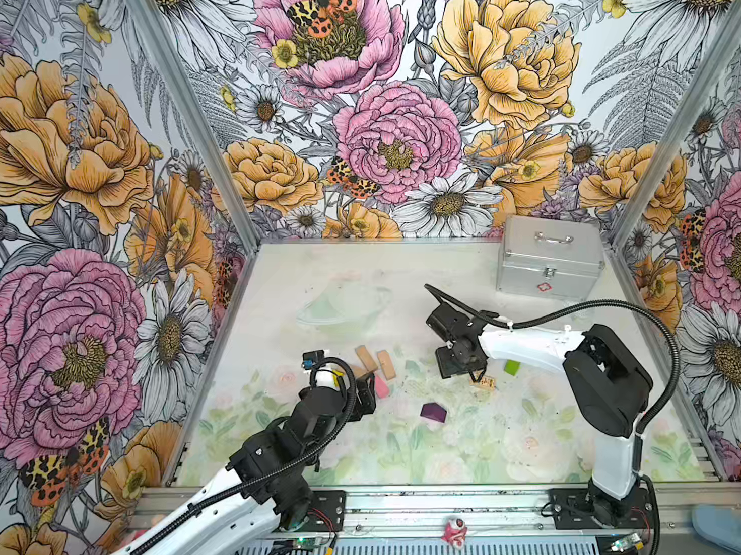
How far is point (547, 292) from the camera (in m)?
1.104
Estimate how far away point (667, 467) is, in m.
0.817
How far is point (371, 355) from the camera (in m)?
0.973
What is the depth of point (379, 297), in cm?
110.5
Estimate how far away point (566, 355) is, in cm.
53.1
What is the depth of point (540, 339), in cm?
58.1
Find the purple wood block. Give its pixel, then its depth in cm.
(434, 411), 88.3 cm
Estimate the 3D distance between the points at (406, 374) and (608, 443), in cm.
48.6
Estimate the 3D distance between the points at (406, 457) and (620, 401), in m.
0.481
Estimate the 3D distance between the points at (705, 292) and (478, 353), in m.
0.615
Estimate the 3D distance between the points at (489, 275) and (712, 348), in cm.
55.4
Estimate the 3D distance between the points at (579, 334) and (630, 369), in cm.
7.8
